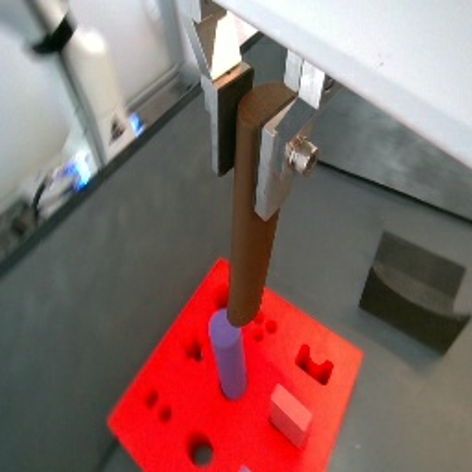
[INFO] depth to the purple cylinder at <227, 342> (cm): 28.0
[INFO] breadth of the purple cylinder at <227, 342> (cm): 2.8
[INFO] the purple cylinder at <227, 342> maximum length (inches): 3.9
